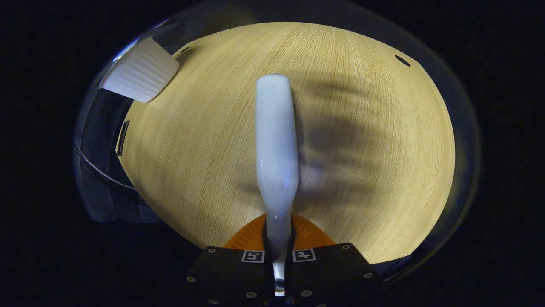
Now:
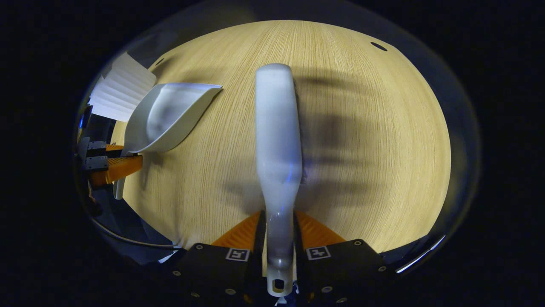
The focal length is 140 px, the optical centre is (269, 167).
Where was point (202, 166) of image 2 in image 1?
[213, 154]
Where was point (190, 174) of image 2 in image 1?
[199, 161]
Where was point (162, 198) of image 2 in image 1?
[166, 182]
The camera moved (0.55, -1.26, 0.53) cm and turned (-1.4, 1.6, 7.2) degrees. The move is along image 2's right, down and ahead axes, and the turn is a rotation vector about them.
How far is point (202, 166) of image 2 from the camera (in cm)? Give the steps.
In image 1: (213, 154)
Lens distortion: too large to triangulate
Estimated depth ≈ 16.1 cm
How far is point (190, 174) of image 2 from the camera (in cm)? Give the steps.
In image 1: (199, 161)
Lens distortion: too large to triangulate
Estimated depth ≈ 16.5 cm
